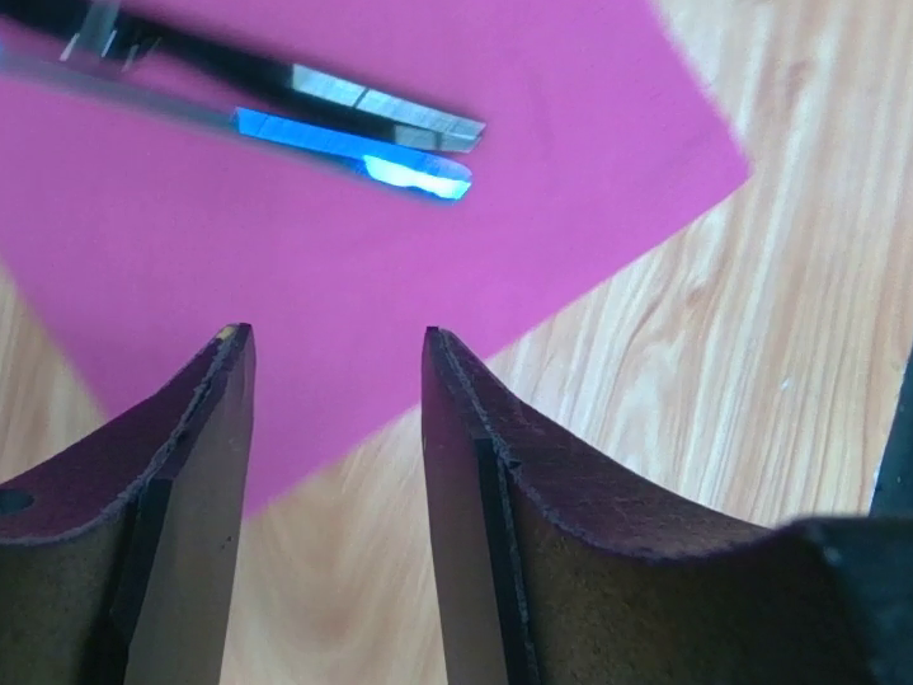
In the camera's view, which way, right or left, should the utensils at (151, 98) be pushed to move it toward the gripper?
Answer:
right
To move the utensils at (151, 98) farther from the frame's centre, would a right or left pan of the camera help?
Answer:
right
